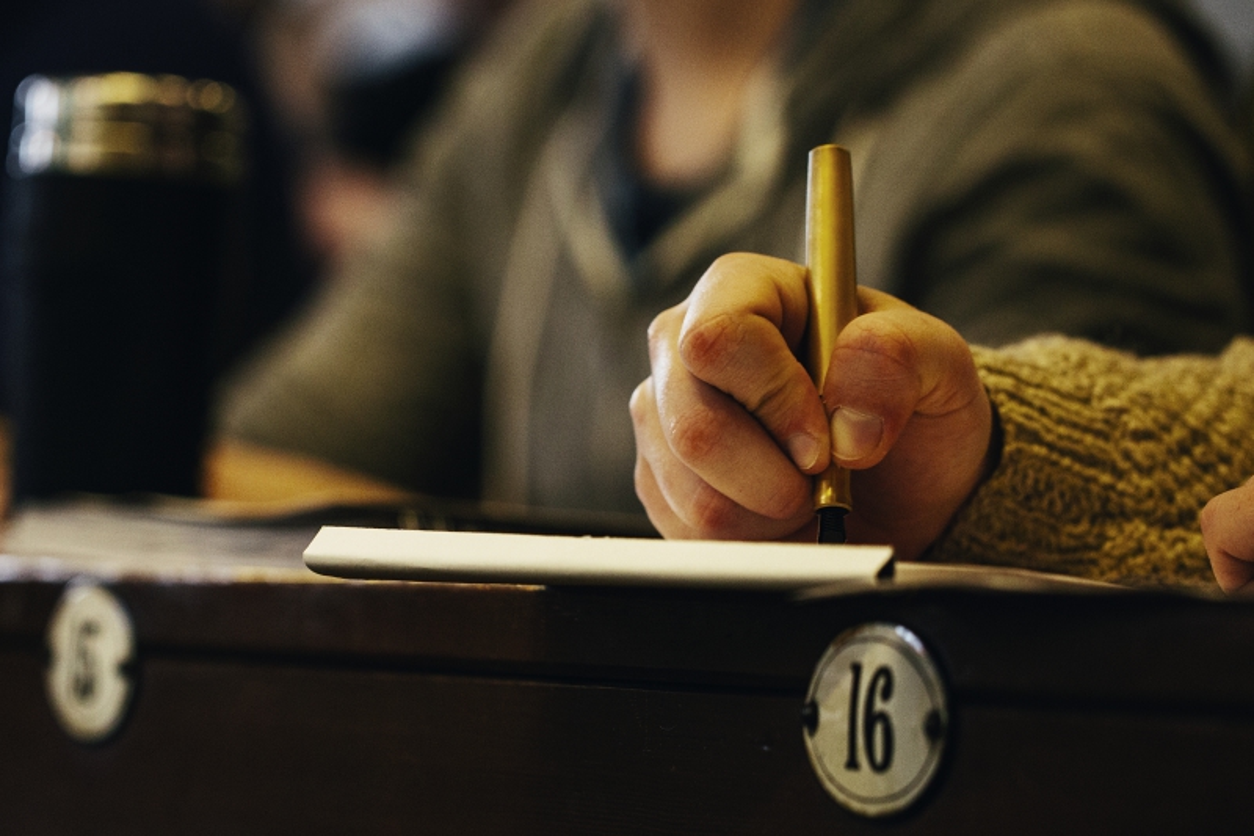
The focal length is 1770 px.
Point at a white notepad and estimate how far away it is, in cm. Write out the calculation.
Pixel: (587, 559)
Edge pixels: (304, 554), (887, 568)
Size in pixels = √((887 - 304)² + (568 - 554)²) = 583 px
Actual size ≈ 14.8 cm
Distance = focal length · actual size / size in pixels = 1770 · 14.8 / 583 = 44.9 cm
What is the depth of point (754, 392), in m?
0.466
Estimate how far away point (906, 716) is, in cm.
42.8
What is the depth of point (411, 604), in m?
0.504
